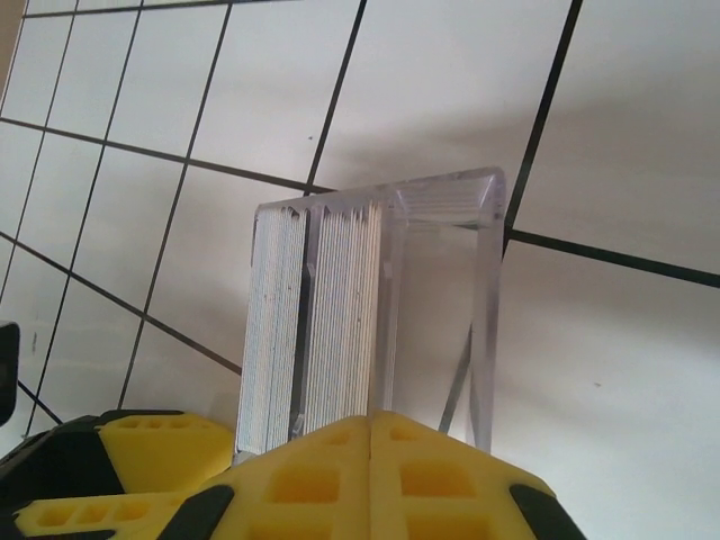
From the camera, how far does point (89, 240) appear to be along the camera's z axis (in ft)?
1.049

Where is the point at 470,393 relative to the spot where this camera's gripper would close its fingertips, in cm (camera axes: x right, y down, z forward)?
(4.0, 1.1, 7.6)

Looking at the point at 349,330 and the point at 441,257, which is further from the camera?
the point at 441,257

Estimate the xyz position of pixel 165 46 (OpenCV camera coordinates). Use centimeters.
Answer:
(-13.1, -15.4, 29.7)

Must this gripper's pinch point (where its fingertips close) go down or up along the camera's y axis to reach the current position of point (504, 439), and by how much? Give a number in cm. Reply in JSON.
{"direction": "down", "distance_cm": 2.5}

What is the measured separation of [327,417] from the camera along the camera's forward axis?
0.428 feet

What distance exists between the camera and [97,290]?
0.308 metres

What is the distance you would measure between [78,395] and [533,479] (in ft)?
1.089

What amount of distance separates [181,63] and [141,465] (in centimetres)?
24.0

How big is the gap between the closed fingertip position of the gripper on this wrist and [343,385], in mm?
35

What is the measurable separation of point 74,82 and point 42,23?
0.102 metres

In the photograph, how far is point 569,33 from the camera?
0.539 ft

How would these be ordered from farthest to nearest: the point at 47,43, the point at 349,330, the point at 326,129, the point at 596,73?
the point at 47,43 → the point at 326,129 → the point at 596,73 → the point at 349,330

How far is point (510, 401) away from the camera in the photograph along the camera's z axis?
0.161m

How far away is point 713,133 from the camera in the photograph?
13.9 centimetres

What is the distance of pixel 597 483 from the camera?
0.145 m

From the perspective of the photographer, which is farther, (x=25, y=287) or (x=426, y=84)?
(x=25, y=287)

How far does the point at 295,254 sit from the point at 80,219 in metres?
0.265

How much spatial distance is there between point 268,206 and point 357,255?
4.6 cm

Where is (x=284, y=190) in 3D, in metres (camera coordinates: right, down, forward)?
(-0.039, -0.043, 0.229)

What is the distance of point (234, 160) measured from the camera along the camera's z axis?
25.0 centimetres

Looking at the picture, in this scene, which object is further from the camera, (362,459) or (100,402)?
(100,402)

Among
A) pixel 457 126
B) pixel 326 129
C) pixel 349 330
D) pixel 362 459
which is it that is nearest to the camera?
pixel 362 459

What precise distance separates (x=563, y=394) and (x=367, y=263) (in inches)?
3.38

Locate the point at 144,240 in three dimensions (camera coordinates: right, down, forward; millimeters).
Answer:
(-139, -22, 286)

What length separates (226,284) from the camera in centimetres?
24.3

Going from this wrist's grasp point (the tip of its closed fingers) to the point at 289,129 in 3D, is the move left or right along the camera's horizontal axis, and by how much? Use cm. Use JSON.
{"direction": "left", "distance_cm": 3.8}
